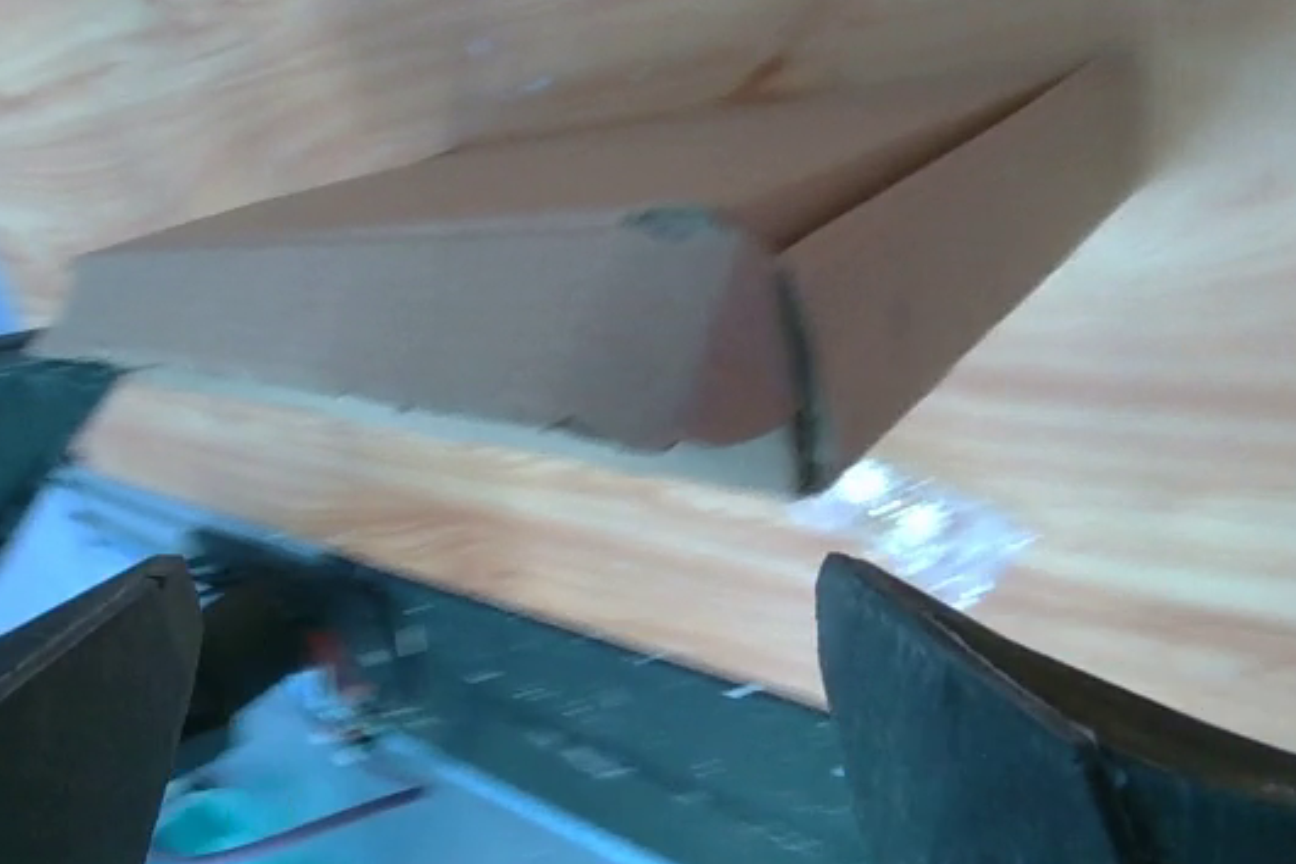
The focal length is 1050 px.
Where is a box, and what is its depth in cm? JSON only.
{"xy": [679, 296], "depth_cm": 12.2}
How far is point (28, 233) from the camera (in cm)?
62.3
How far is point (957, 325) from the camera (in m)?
0.157
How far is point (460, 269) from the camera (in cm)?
15.1
